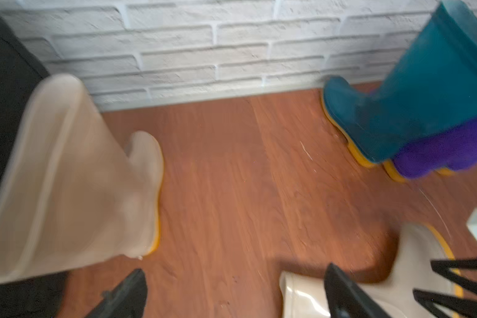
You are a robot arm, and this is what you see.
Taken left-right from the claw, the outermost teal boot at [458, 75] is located thirty-three centimetres right.
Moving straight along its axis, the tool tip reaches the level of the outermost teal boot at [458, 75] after twenty-seven centimetres.
